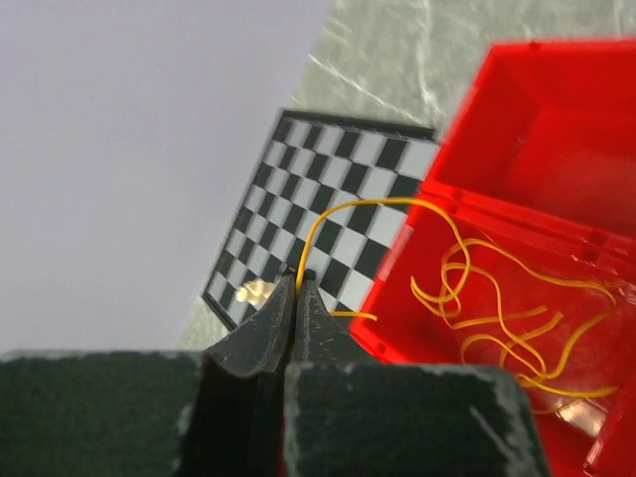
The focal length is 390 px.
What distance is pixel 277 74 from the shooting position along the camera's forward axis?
59.7cm

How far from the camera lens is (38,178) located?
0.483 metres

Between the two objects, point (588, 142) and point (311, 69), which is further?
point (311, 69)

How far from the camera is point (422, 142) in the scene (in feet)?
1.240

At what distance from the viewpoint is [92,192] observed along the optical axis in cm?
52.2

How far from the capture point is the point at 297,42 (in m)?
0.595

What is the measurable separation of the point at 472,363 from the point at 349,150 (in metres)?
0.264

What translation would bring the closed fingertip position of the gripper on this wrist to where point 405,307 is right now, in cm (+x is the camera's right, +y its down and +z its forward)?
(7.8, 3.6, 16.6)

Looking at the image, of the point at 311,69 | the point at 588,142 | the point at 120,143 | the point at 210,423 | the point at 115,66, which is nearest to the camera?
the point at 210,423

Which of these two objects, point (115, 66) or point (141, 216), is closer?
point (115, 66)

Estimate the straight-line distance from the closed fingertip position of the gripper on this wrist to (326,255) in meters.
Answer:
0.282

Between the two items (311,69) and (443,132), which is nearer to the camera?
(443,132)

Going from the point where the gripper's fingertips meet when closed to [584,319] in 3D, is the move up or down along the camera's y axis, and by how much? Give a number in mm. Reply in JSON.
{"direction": "down", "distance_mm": 35}

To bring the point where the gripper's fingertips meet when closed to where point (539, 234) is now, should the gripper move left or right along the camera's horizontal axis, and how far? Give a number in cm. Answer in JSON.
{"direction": "right", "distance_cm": 13.4}

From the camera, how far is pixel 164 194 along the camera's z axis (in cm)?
57.4

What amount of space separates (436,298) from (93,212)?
0.465 m

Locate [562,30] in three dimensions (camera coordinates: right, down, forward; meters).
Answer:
(0.210, -0.179, 0.327)

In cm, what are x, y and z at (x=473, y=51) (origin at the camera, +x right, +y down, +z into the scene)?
(15.8, -19.1, 38.9)

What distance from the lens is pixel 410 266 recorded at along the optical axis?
30.1 centimetres

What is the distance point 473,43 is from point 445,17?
0.062 metres

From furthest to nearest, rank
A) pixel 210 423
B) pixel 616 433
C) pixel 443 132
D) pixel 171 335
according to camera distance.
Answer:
pixel 171 335 > pixel 443 132 > pixel 616 433 > pixel 210 423

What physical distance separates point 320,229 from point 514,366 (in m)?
0.243

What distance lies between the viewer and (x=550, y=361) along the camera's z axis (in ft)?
0.871

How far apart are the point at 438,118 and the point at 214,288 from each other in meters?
0.392

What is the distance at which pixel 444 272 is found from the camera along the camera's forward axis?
0.329 m

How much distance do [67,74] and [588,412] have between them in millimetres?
603

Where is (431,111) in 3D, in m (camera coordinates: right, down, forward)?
(0.121, -0.135, 0.406)
